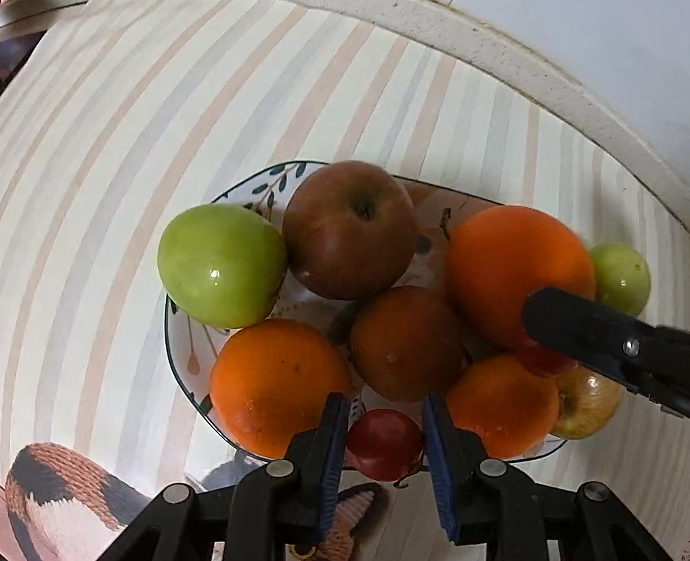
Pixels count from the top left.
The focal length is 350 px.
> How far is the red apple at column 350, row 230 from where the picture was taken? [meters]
around 0.14 meters
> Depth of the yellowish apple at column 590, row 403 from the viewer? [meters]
around 0.14 meters
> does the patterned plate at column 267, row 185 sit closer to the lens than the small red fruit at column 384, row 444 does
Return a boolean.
false
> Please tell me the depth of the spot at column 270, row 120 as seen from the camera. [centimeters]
around 22 centimeters
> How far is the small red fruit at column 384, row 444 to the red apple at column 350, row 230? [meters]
around 0.08 meters
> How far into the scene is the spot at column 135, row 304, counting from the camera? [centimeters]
around 18 centimeters
